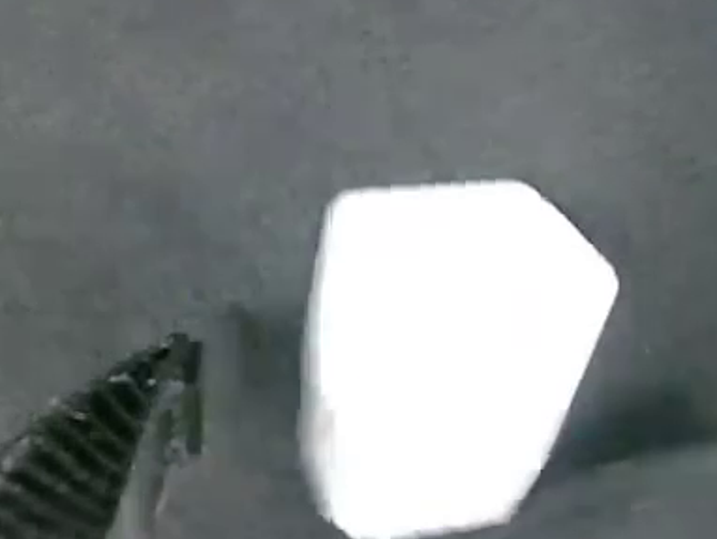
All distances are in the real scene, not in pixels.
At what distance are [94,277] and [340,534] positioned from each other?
65mm

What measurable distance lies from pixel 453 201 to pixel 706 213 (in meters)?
0.034

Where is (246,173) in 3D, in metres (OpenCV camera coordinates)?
(-0.015, -0.013, 0.117)

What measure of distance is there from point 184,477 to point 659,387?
0.078 m

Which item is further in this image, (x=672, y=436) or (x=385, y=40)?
(x=672, y=436)

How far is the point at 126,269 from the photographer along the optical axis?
0.408ft

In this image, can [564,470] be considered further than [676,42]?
Yes

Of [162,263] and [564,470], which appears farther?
[564,470]

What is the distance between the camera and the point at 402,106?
0.371 feet

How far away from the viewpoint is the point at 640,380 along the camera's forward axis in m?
0.137

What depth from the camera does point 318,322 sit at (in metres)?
0.125

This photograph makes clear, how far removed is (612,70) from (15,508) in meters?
0.088

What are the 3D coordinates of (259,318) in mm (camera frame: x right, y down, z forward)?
(-15, 7, 129)

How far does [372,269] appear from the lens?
0.117 m

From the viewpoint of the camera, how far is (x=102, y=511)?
0.090m

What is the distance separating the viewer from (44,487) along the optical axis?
9.2 centimetres

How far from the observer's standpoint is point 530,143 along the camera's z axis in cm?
11.7
